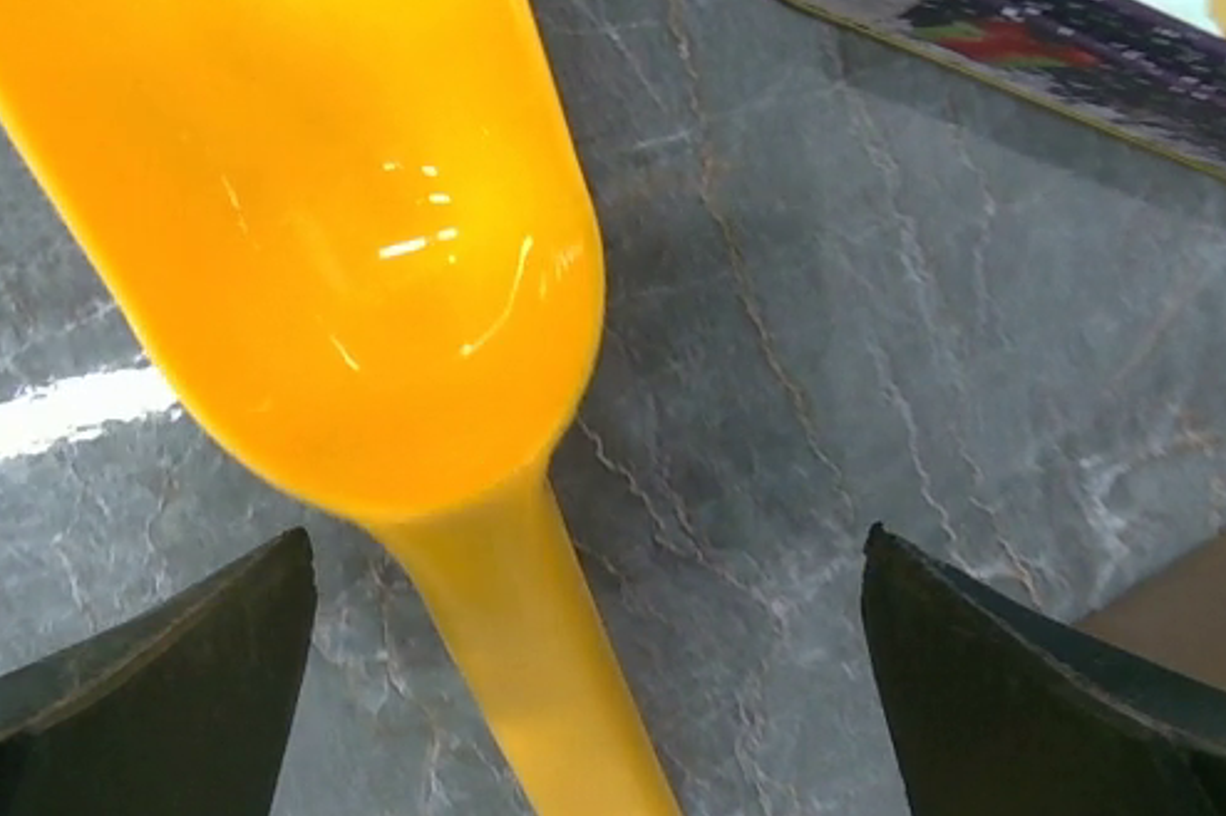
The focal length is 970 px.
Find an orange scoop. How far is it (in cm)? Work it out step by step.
Location: (308, 155)
Edges: (195, 418), (585, 175)
Apparent span = sqrt((585 - 195)^2 + (418 - 175)^2) = 460 px
Real span: about 5.8 cm
Distance = focal length * real span / apparent span = 970 * 5.8 / 460 = 12.2 cm
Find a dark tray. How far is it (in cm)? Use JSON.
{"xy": [998, 18], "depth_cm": 12.8}
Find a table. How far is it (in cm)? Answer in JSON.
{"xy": [852, 447], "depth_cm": 18.8}
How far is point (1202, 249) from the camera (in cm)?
19.0
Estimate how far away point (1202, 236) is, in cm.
18.9
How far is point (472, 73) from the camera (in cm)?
11.8
